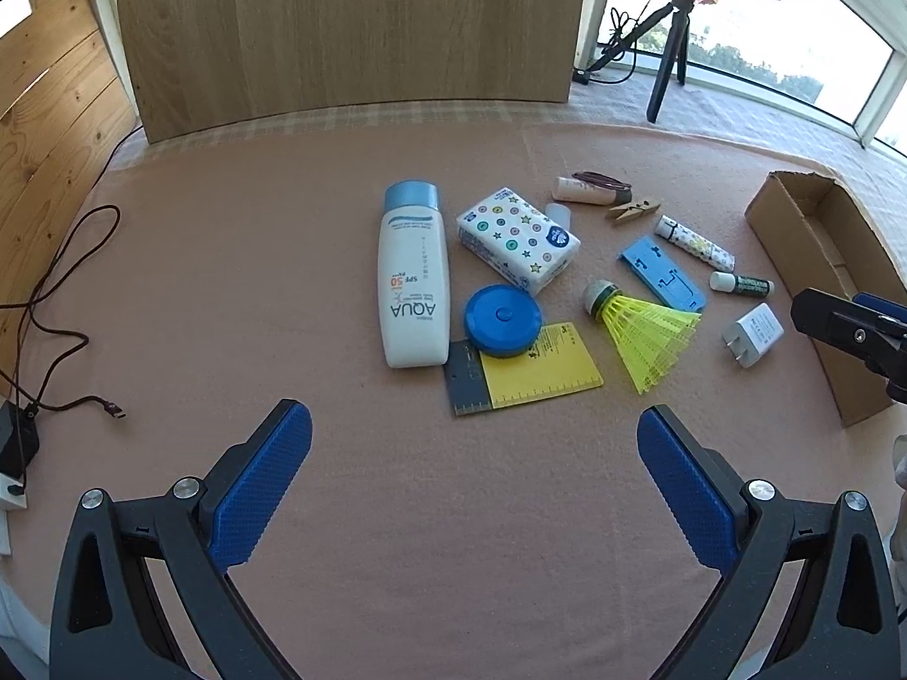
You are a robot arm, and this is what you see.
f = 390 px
The blue cap at (503, 321) is approximately 5 centimetres in width.
From the lens, the blue cap at (503, 321) is about 25 centimetres away.
The direct distance between the pink-covered counter at (282, 248) and the blue cap at (503, 321) works out to 18 centimetres.
